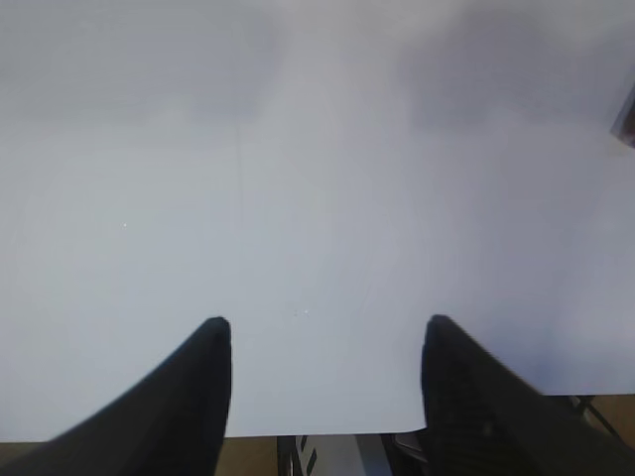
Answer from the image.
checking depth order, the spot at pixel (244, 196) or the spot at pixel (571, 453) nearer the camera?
the spot at pixel (571, 453)
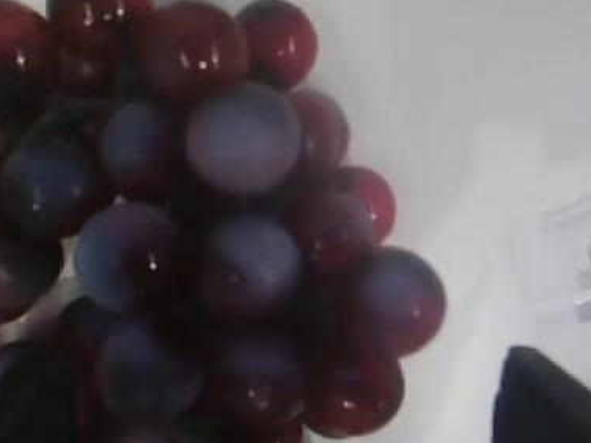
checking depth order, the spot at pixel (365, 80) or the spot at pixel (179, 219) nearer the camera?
the spot at pixel (179, 219)
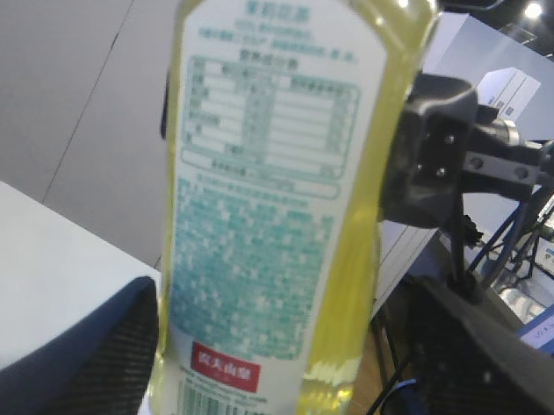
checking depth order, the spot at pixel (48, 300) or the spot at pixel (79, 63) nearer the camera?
the spot at pixel (48, 300)
